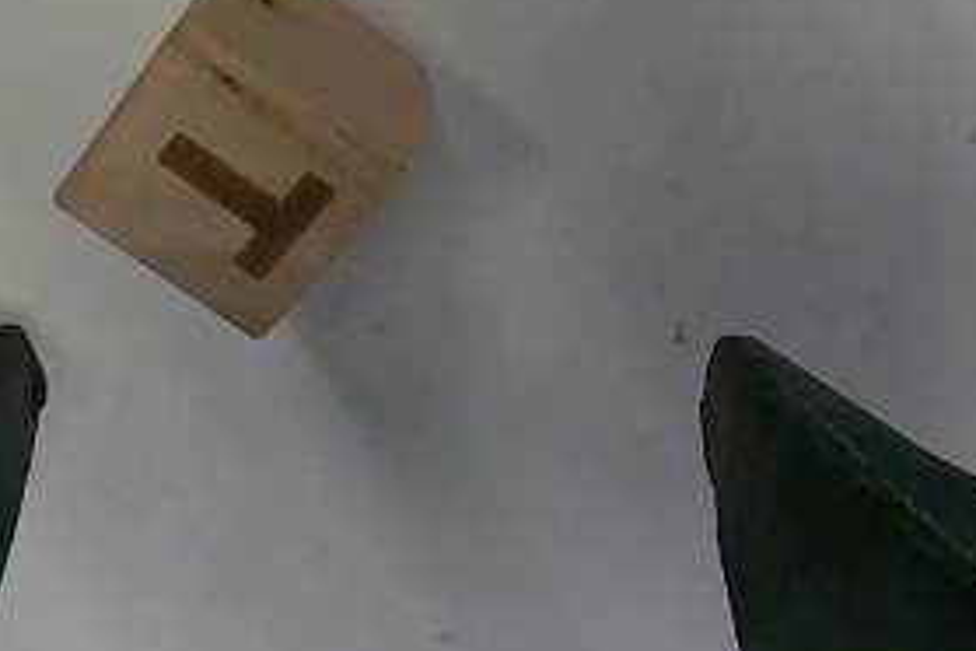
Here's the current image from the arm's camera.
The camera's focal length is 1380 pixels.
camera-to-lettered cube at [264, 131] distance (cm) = 15.0
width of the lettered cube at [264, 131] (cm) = 2.9
